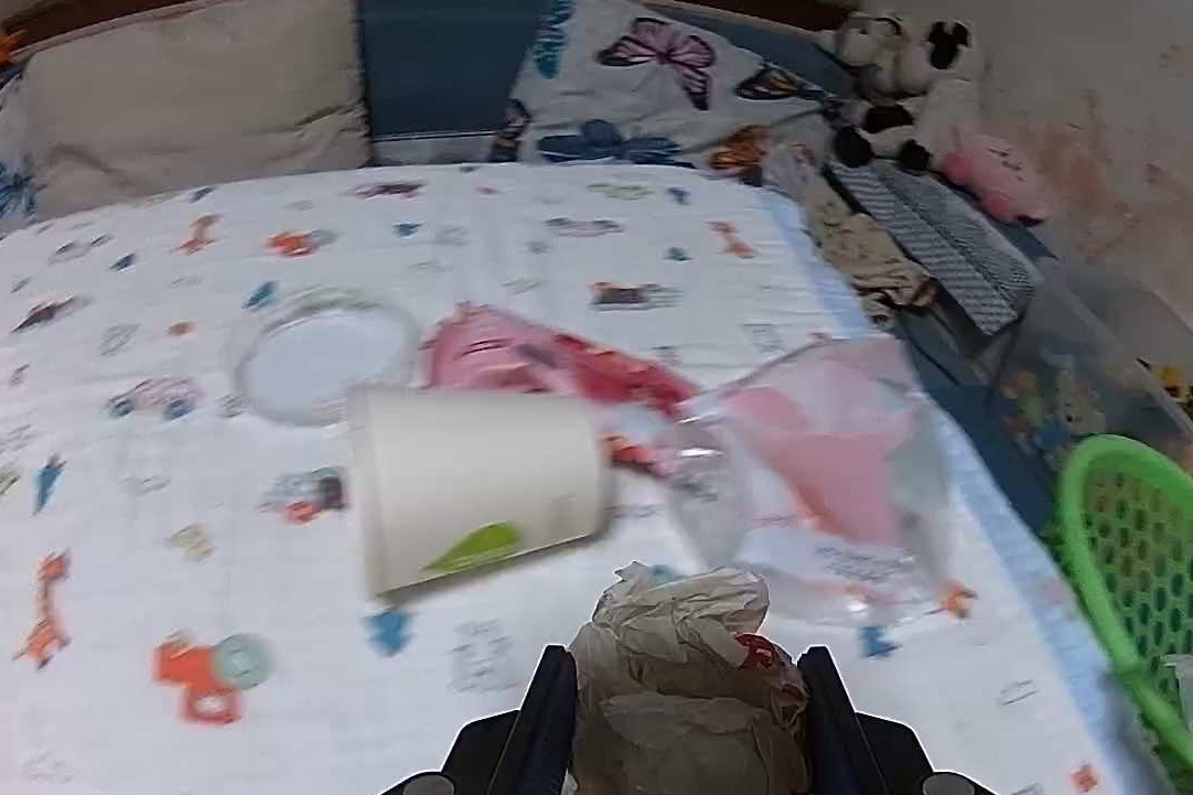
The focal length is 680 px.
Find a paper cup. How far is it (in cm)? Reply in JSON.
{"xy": [459, 477], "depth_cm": 19.9}
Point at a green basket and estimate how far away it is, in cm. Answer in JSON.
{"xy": [1163, 572], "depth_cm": 43.7}
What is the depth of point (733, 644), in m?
0.113
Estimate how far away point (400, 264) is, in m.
0.357
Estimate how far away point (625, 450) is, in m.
0.266
